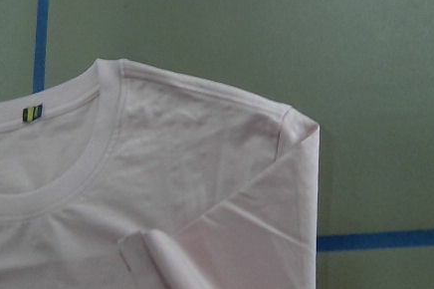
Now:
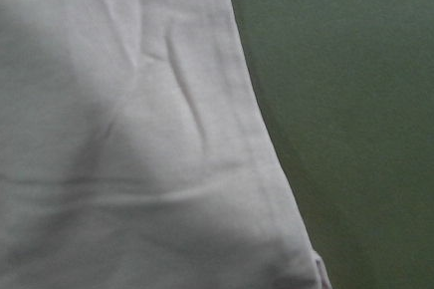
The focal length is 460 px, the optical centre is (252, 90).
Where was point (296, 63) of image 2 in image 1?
out of view
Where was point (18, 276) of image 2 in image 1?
out of view
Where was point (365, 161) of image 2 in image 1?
out of view
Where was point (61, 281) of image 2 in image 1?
out of view
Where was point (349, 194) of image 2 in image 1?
out of view
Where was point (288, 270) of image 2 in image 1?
out of view
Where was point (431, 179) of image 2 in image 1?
out of view
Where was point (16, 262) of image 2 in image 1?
out of view
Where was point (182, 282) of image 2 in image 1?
out of view
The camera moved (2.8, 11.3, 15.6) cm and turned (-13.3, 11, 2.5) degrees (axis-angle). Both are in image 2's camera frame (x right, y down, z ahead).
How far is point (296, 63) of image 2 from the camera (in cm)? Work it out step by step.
In image 1: out of view, so can't triangulate
Depth by eye ~ 15.7 cm
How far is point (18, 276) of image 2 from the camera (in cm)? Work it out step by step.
In image 1: out of view, so can't triangulate
Depth by eye ~ 15.5 cm
